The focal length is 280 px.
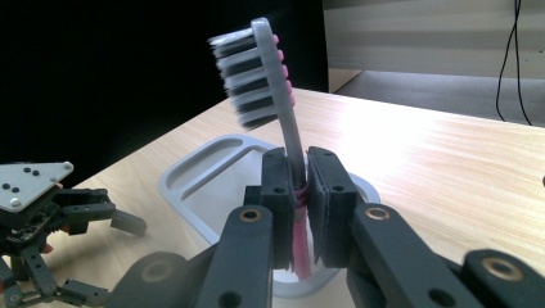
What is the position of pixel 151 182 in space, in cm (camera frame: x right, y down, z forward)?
(-18.2, 4.4, 41.9)

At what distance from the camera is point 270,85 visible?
87 millimetres

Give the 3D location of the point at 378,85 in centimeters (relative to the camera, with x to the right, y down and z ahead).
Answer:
(75.0, -48.1, 196.2)

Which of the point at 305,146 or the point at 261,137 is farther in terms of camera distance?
the point at 261,137

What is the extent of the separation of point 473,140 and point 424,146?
0.051 meters

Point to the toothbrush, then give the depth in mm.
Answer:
(257, 71), 91 mm

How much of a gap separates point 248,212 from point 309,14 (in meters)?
1.368

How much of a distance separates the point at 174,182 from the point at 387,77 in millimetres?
2108

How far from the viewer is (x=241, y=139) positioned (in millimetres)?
222

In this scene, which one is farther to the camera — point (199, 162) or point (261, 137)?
point (261, 137)

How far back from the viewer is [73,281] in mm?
245

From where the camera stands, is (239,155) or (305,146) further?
(305,146)

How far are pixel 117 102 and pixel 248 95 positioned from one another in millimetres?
1155

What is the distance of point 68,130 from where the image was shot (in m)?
1.002

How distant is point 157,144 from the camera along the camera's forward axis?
0.521 metres

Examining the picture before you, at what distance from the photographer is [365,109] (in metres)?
0.431

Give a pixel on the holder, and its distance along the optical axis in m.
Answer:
[192,168], 0.221 m

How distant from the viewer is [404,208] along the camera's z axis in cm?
26.5

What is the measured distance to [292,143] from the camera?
0.092m
